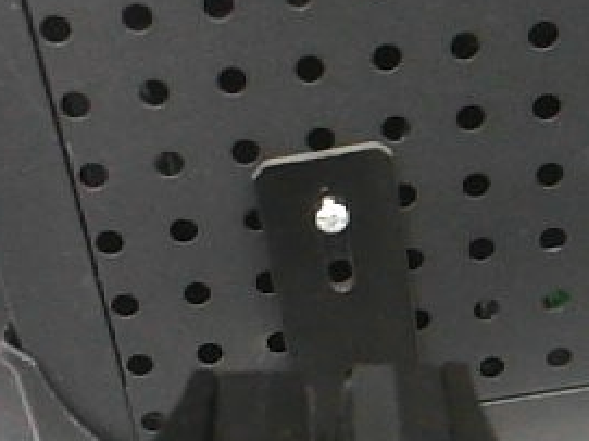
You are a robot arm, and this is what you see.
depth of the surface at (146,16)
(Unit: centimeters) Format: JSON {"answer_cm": 21.3}
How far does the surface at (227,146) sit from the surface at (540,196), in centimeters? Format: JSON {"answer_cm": 6.8}
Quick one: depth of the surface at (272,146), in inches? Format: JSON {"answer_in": 8.7}
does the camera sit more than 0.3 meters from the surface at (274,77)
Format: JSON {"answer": false}
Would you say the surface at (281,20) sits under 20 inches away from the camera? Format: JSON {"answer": true}
